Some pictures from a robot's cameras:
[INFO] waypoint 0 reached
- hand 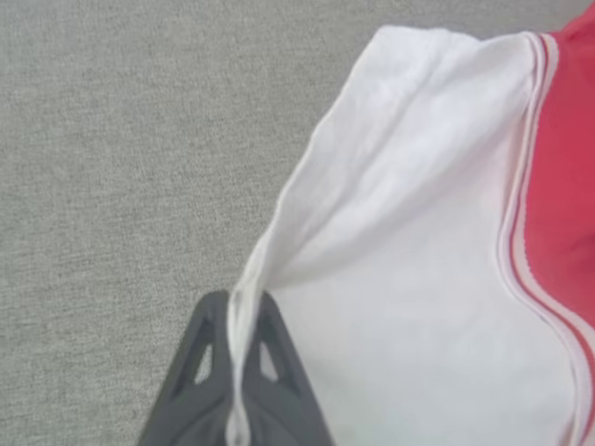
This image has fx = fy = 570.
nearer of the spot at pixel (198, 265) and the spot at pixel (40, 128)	spot at pixel (198, 265)
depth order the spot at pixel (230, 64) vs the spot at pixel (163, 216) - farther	spot at pixel (230, 64)
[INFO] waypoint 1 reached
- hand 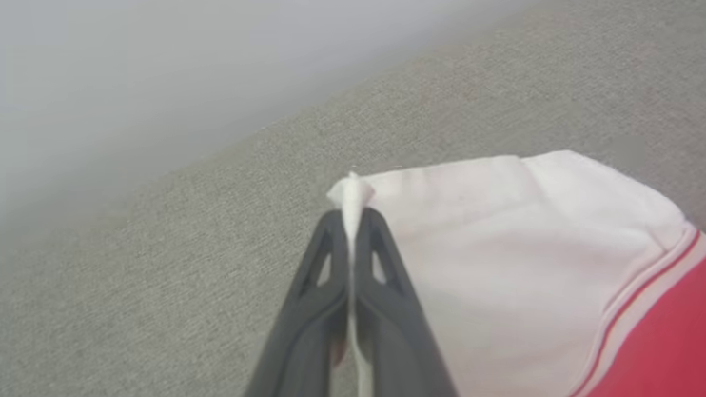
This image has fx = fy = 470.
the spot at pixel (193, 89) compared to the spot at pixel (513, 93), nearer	spot at pixel (513, 93)
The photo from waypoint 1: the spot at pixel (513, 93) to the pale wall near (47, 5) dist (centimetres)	31.8
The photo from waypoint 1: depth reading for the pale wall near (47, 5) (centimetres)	31.4
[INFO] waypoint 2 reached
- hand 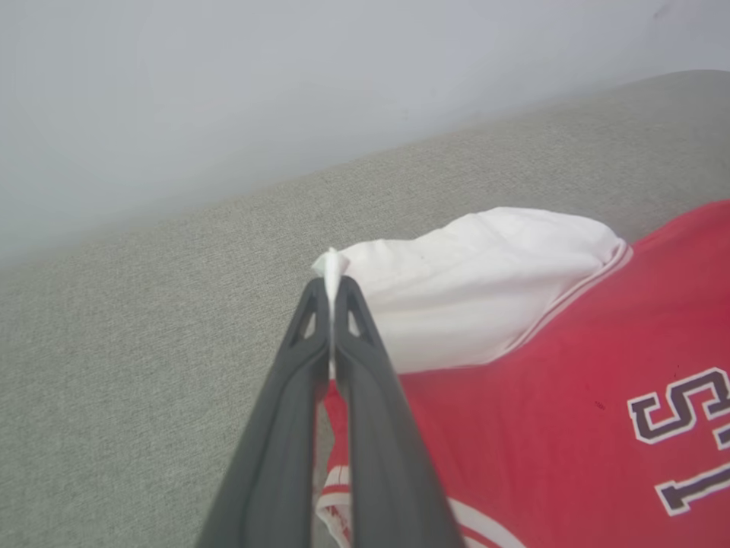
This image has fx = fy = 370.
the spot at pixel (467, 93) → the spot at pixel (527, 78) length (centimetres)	11.2
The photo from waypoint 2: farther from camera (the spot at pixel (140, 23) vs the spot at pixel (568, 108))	spot at pixel (568, 108)
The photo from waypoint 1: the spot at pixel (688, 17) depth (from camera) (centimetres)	31.7
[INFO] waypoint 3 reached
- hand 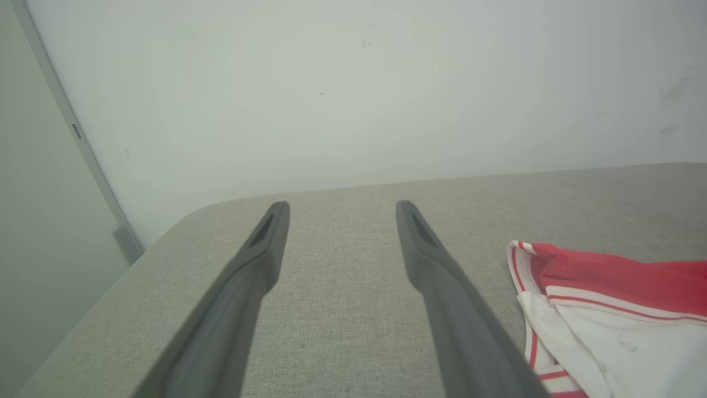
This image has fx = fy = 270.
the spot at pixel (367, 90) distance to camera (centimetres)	60.7
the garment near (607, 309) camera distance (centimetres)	22.1
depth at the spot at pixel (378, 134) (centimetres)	64.8
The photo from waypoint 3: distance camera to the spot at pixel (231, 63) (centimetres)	58.3
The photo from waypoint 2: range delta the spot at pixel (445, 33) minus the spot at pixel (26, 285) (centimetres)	17.9
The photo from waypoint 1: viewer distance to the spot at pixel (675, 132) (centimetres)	25.5
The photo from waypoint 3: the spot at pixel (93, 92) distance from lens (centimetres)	60.7
